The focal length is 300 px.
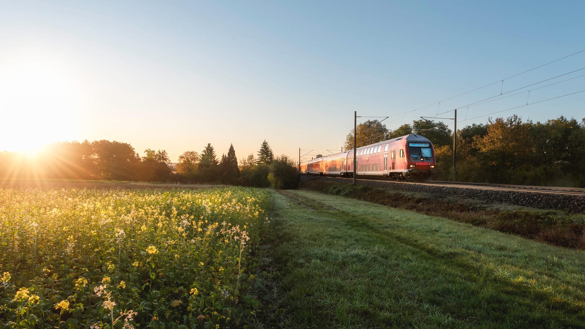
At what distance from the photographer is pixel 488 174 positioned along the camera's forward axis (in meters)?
32.2

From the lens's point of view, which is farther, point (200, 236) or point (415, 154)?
point (415, 154)

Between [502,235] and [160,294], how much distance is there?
10376 millimetres

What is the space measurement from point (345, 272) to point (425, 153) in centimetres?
2065

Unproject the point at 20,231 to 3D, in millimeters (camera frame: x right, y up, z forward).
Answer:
(-4069, -1002, 4566)

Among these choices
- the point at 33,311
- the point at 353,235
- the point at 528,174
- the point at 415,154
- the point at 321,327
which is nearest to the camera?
the point at 33,311

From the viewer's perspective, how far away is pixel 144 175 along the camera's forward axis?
2977 inches

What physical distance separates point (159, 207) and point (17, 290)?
501 centimetres

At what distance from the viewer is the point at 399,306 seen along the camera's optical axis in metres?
4.54

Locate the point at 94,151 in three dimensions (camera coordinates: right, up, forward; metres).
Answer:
(-48.72, 3.26, 74.94)

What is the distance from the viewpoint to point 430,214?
1485 cm

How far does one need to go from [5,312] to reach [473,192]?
56.5ft

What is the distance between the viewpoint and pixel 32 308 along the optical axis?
281 cm

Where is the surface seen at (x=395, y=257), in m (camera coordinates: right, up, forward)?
(2.35, -2.13, 6.96)

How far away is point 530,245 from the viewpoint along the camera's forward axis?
831 centimetres

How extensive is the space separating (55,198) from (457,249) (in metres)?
13.8

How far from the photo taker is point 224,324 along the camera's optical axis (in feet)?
12.8

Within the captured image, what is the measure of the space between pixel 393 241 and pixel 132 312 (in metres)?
7.79

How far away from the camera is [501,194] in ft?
45.1

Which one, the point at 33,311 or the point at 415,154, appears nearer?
the point at 33,311

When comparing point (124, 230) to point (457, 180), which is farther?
point (457, 180)

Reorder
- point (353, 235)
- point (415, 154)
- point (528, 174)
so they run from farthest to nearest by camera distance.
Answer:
point (528, 174), point (415, 154), point (353, 235)

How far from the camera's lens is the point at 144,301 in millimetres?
3342
